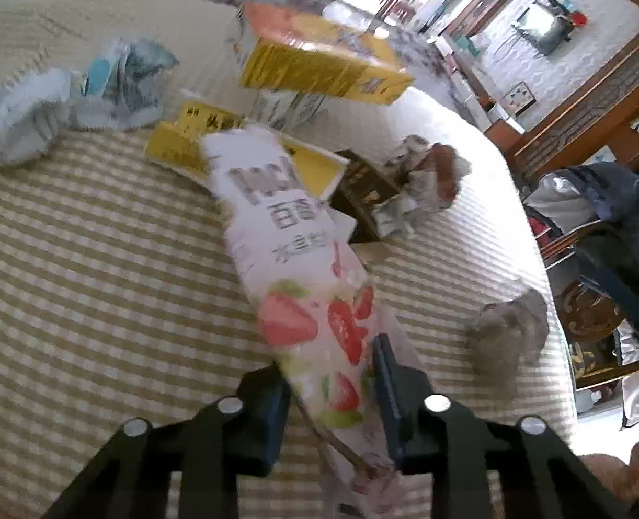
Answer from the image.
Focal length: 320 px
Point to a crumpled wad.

(421, 180)

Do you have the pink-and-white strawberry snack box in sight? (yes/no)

yes

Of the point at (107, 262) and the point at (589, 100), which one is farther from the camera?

Depth comparison of the point at (589, 100) and the point at (107, 262): the farther is the point at (589, 100).

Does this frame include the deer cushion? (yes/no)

no

